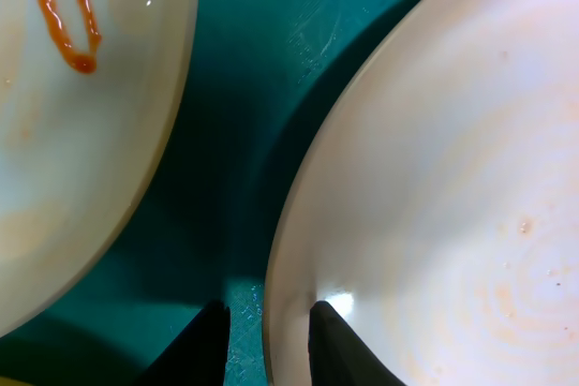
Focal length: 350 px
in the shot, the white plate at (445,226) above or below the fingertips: Above.
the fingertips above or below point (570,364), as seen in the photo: Above.
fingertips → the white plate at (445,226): 6 centimeters.
